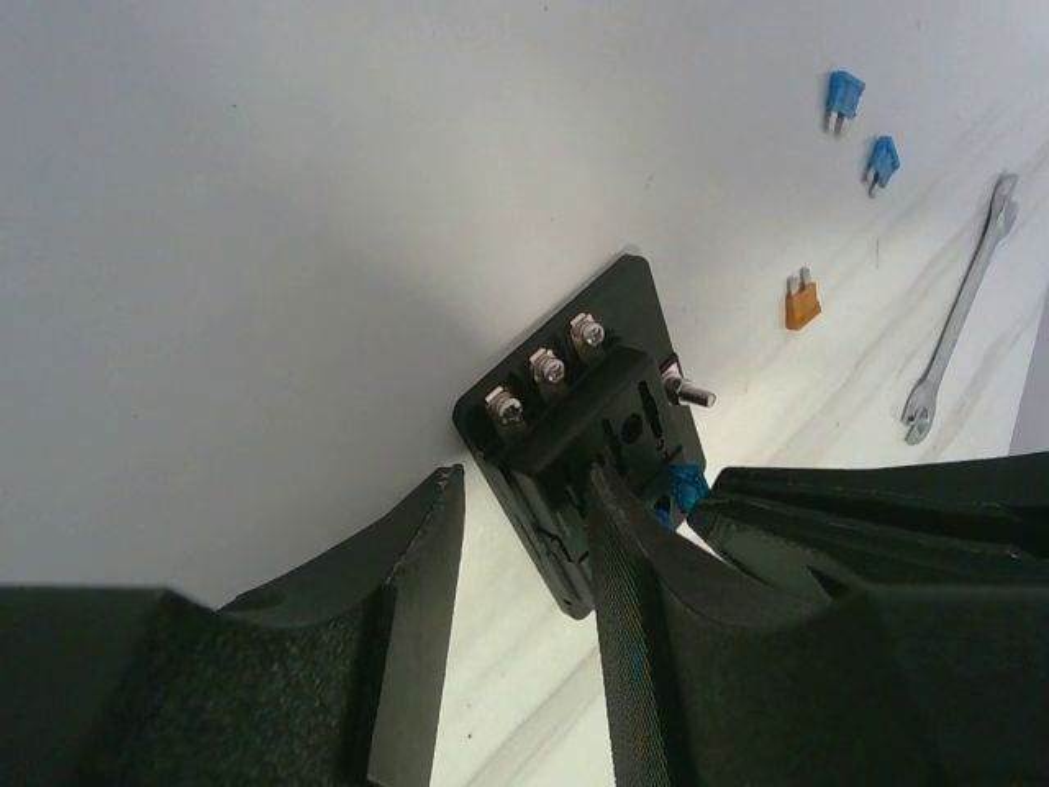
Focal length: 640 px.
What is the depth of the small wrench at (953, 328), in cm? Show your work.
Actual span ≈ 17.2 cm
Edge pixels: (908, 441), (1016, 175)
Span in the image = √((1016 - 908)² + (441 - 175)²) = 287 px
Depth = focal length · actual span / span in the image = 640 · 17.2 / 287 = 38.4 cm
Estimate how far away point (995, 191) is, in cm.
37.1
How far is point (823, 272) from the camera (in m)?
0.254
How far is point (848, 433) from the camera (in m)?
0.307
